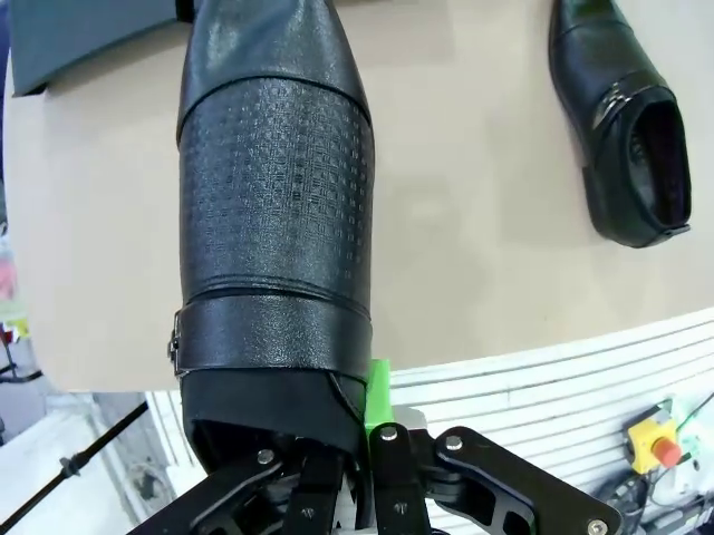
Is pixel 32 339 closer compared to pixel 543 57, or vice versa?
pixel 543 57

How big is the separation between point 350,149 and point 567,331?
1.062 feet

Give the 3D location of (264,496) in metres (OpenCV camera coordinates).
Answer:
(-0.025, 0.060, 0.096)

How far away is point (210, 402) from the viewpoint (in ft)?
0.333

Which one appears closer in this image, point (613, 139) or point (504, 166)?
point (613, 139)

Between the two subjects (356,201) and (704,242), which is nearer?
(356,201)

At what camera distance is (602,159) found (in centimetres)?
28.0

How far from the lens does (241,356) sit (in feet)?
0.342

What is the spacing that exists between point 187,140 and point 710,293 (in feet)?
1.707

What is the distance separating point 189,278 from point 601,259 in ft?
1.209

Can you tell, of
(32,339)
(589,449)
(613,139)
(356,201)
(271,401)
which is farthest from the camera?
(589,449)

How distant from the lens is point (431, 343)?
0.367m

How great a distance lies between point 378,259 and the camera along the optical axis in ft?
1.169

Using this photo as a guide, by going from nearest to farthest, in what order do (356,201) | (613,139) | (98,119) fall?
1. (356,201)
2. (613,139)
3. (98,119)

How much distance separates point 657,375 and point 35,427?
202.5 cm

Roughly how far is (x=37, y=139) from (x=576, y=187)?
0.588m

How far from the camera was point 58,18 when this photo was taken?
0.254 meters

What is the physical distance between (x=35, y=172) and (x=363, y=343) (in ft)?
1.539

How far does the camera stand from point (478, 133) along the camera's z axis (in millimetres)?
334

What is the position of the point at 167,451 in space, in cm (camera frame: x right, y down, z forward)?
(-30.6, 28.5, 55.6)

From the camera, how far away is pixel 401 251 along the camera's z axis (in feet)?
1.162

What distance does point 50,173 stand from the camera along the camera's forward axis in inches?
14.02

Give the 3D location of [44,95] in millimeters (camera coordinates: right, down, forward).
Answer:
(-375, -213, 341)
